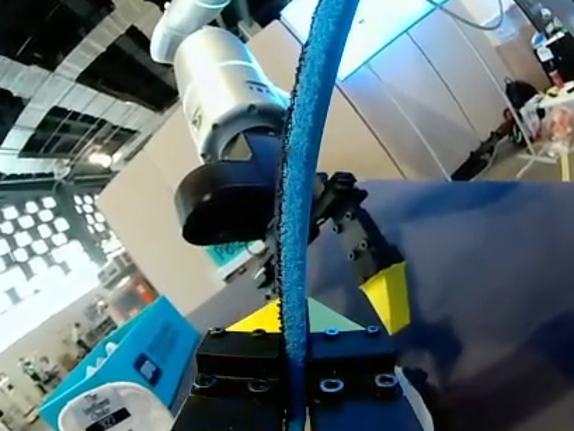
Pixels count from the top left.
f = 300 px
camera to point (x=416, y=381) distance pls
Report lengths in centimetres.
20.0

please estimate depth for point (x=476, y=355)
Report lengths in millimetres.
176

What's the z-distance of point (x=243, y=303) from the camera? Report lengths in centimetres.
70.5

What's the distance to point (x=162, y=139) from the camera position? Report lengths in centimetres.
228.6

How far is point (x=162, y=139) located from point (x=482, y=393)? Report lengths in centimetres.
256.0

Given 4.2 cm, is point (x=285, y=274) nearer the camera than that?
no

